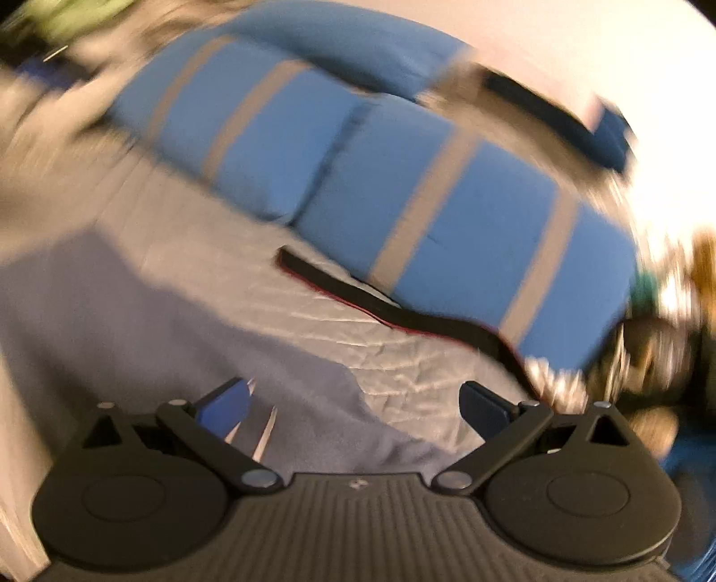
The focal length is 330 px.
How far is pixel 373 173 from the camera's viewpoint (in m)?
0.516

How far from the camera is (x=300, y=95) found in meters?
0.532

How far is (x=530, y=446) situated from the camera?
6.9cm

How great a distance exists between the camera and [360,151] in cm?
52.1

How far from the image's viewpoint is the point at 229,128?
0.537 m

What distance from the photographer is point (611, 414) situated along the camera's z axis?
0.227 ft

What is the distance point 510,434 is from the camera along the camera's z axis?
0.070 meters

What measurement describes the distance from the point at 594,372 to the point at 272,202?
635 millimetres

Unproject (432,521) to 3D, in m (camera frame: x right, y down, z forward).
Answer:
(0.013, 0.036, 0.045)

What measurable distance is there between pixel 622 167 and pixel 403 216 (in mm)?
465

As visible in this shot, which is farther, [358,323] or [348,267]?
[348,267]

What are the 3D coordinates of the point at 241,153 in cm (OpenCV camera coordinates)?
(-21.1, -27.5, 54.2)

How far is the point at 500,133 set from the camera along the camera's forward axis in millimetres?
556

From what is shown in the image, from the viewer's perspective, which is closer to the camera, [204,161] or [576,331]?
[576,331]

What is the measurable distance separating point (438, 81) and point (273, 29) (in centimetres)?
42.5

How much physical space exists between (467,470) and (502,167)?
1.765 feet
